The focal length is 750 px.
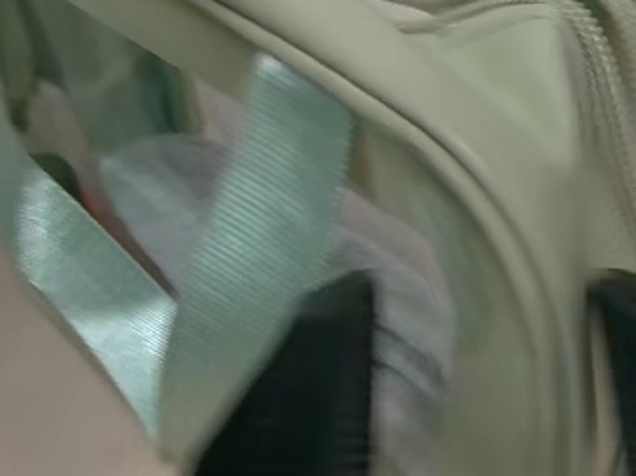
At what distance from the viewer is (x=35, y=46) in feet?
0.676

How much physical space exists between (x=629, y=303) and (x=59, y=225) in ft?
0.516

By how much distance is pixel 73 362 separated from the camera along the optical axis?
0.885 ft

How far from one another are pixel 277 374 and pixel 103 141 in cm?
15.8

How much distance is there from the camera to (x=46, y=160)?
217 mm

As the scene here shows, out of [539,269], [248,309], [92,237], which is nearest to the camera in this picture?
[539,269]

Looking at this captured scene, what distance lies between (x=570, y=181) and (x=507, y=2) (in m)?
0.030

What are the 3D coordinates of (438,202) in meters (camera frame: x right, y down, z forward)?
(0.016, -0.005, 0.095)

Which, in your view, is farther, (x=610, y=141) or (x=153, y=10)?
(x=153, y=10)

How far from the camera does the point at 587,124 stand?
10.2 centimetres

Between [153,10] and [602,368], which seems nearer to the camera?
[602,368]

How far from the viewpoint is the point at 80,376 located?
265 millimetres

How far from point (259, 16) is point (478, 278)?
5.0cm

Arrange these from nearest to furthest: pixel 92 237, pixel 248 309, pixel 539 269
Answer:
pixel 539 269
pixel 248 309
pixel 92 237

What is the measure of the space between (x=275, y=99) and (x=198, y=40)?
0.077 ft

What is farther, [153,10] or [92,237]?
[92,237]

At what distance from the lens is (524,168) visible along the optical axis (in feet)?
0.305

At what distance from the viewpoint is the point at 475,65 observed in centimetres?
10.5

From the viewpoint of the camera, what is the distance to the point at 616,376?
0.286 feet

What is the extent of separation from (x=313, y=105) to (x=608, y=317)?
0.050 metres

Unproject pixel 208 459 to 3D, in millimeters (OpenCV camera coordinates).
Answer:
(-9, 19, 68)

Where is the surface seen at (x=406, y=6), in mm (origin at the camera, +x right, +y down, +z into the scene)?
(15, -38, 120)

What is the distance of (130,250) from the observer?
203mm
